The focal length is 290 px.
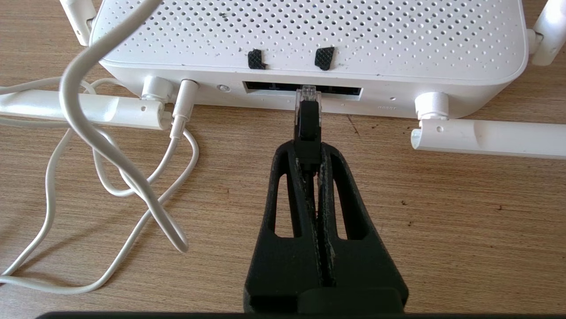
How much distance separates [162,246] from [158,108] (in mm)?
72

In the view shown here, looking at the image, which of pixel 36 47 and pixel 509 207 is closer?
pixel 509 207

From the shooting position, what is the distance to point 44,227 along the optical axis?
14.3cm

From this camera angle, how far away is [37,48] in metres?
0.203

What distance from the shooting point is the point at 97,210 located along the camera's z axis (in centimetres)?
16.2

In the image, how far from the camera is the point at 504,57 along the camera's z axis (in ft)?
0.379

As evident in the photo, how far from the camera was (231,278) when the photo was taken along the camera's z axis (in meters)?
0.141

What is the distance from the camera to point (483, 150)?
11.9cm

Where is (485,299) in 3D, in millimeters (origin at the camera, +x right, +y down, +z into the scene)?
(90, 62, 125)

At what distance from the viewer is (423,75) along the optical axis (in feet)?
0.387

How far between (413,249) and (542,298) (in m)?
0.055

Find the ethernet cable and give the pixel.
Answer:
[306, 120]

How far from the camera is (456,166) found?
0.479 feet

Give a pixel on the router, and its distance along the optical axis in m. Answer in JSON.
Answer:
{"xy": [310, 40], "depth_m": 0.126}

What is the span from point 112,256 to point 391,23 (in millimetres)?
179

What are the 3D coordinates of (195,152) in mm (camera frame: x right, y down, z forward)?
(-50, -4, 163)

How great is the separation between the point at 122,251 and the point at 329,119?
13.1cm

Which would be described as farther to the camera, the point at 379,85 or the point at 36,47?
the point at 36,47
